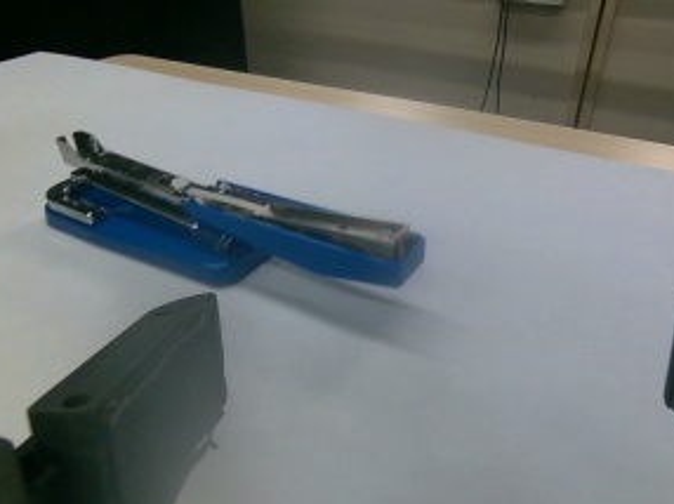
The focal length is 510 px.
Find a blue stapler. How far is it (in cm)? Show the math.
Position in the image: (206, 229)
Edges: (216, 283), (244, 186)
Size in the image = sqrt((244 - 216)^2 + (283 - 186)^2) = 101 px
True size: about 4.7 cm
Depth = focal length * true size / size in the image = 510 * 4.7 / 101 = 23.7 cm
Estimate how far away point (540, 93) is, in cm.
137.1
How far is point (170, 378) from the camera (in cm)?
7.4
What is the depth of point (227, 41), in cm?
122.2
